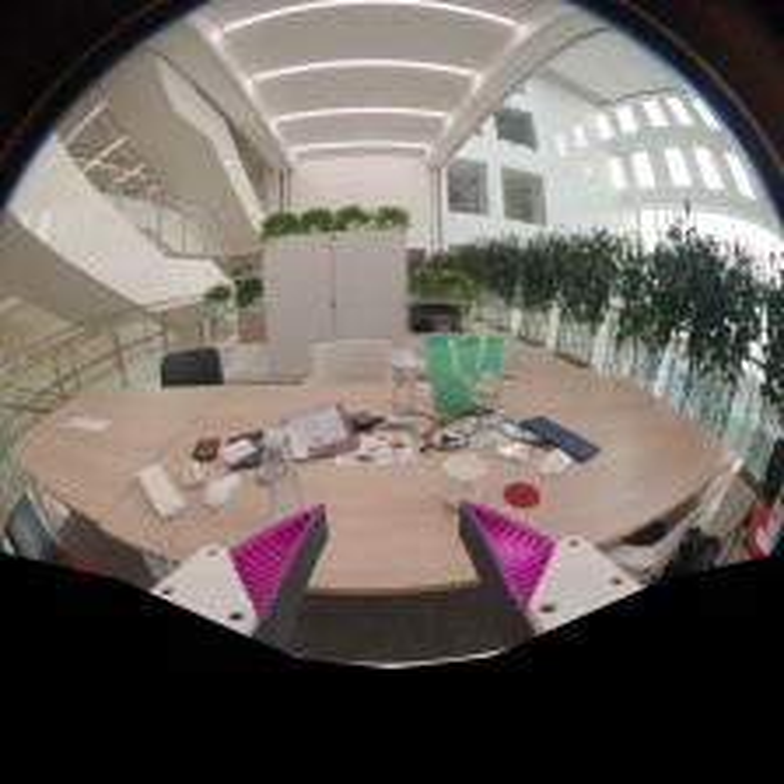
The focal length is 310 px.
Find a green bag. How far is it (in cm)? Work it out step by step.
Position in the image: (467, 372)
Edge pixels: (463, 337), (463, 407)
Size in the image = 407 - 337 = 70 px
Real size ≈ 24.3 cm
Depth = focal length * real size / size in the image = 310 * 24.3 / 70 = 107.6 cm
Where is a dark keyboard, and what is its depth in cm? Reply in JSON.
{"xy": [568, 442], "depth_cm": 81.0}
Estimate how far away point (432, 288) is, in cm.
327.7
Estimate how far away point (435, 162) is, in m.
6.910
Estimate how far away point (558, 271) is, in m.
3.018
